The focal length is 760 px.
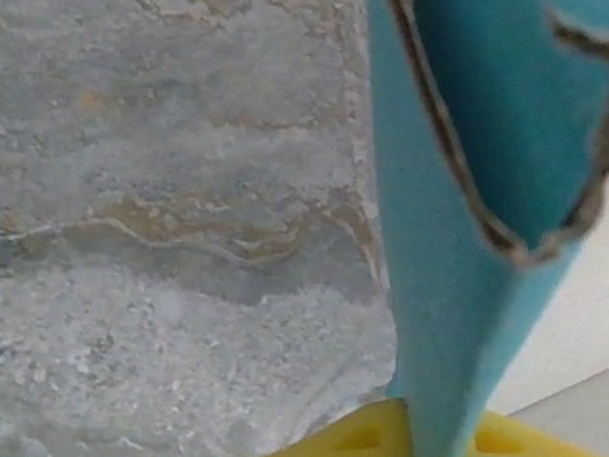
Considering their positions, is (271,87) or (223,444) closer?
(223,444)

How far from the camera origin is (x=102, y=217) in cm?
26.1

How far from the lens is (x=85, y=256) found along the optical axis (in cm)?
25.6

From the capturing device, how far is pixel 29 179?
0.811ft

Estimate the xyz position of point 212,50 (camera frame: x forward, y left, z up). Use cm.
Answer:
(29.6, 3.5, 6.9)

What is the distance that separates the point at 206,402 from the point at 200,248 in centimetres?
5.4

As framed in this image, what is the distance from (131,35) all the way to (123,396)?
12.4cm

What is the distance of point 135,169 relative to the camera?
0.270 meters

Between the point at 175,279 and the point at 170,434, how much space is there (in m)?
0.052

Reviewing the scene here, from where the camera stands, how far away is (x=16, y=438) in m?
0.237

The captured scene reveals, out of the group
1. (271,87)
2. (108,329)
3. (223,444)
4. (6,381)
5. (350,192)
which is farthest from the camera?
(350,192)

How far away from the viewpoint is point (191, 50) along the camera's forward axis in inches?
11.39

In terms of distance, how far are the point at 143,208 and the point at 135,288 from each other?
0.028 m

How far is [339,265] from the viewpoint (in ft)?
1.063

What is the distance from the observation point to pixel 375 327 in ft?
1.093

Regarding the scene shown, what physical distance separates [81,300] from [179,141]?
6.6cm

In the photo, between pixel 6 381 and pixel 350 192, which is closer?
pixel 6 381

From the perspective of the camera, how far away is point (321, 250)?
1.046ft

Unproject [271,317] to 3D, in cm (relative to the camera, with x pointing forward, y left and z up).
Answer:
(29.9, 1.2, -3.4)

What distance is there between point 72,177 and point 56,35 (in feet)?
0.156

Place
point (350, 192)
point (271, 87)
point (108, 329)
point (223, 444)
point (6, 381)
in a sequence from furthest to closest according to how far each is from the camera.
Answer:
point (350, 192)
point (271, 87)
point (223, 444)
point (108, 329)
point (6, 381)

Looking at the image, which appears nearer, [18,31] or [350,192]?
[18,31]

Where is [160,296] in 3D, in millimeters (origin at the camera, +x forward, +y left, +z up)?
(270, 48, -23)
